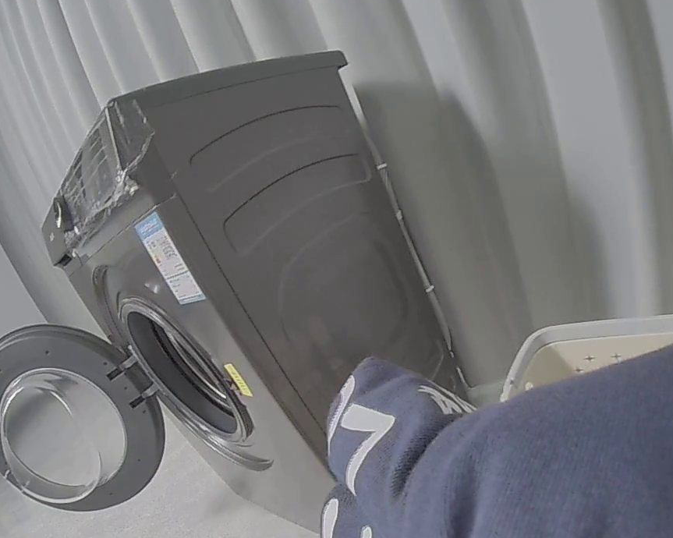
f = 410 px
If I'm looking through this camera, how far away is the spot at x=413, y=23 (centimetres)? 74.7 centimetres
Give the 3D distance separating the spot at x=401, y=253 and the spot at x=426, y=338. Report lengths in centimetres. 17.2 centimetres
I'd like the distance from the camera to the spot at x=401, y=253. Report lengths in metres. 0.730 metres
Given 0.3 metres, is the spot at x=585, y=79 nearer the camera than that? no
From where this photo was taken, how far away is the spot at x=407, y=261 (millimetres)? 737 millimetres
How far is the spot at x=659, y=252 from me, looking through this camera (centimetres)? 58.9 centimetres
